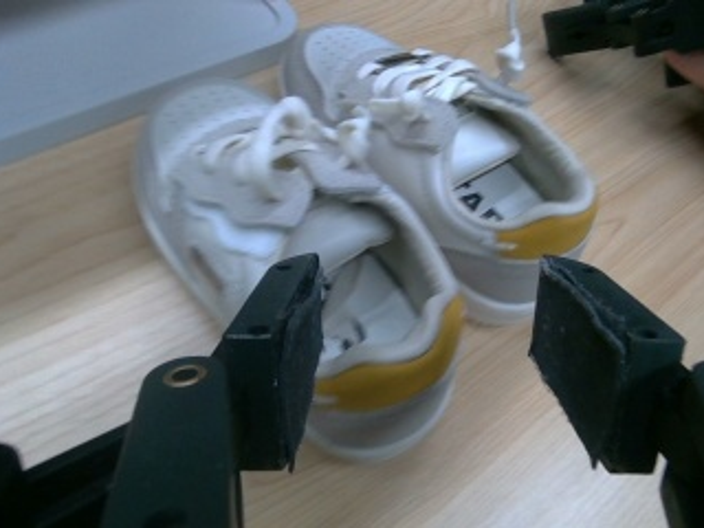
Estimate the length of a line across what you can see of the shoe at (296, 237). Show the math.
True span ≈ 15.6 cm
Opposite edges: (182, 91), (437, 419)
Apparent span = √((437 - 182)² + (419 - 91)²) = 415 px
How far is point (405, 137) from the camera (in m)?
0.149
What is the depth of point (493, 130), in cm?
17.9
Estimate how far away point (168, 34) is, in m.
0.234
